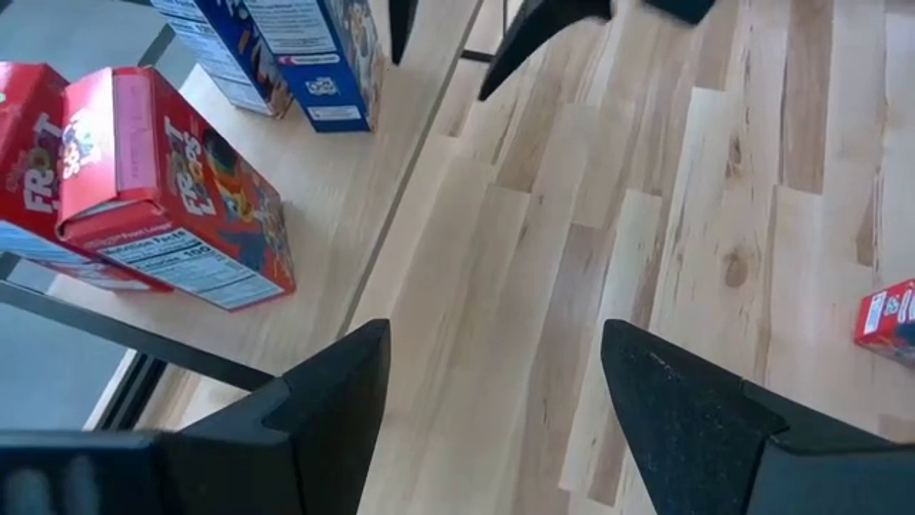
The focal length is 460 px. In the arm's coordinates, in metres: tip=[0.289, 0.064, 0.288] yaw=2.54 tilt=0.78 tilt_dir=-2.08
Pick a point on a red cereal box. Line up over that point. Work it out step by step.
Red cereal box: pixel (33, 85)
Spot straight below the gripper: (510, 435)
Error right in the picture ≈ -0.199 m
Error up in the picture ≈ 0.126 m
Picture right, in the arm's axes = (cos(yaw), sin(yaw)) = (cos(2.54), sin(2.54)) = (-0.824, 0.566)
Picture up, in the arm's axes = (-sin(yaw), cos(yaw)) = (-0.566, -0.824)
Move = error right · picture right + error up · picture up = -0.199 · (-0.824, 0.566) + 0.126 · (-0.566, -0.824) = (0.093, -0.216) m
Target = tip + move = (0.289, 0.064) + (0.093, -0.216) = (0.382, -0.152) m
Length of the move = √(0.093² + (-0.216)²) = 0.235 m
Lined up before the move (within 0.02 m)? 0.235 ≥ 0.02, so no
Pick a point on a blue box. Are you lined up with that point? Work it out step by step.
Blue box: pixel (215, 27)
Spot straight below the gripper: (510, 435)
Error right in the picture ≈ -0.152 m
Error up in the picture ≈ 0.197 m
Picture right, in the arm's axes = (cos(yaw), sin(yaw)) = (cos(2.54), sin(2.54)) = (-0.824, 0.566)
Picture up, in the arm's axes = (-sin(yaw), cos(yaw)) = (-0.566, -0.824)
Move = error right · picture right + error up · picture up = -0.152 · (-0.824, 0.566) + 0.197 · (-0.566, -0.824) = (0.014, -0.248) m
Target = tip + move = (0.289, 0.064) + (0.014, -0.248) = (0.303, -0.184) m
Length of the move = √(0.014² + (-0.248)²) = 0.248 m
Lined up (within 0.02 m)? 0.248 ≥ 0.02, so no
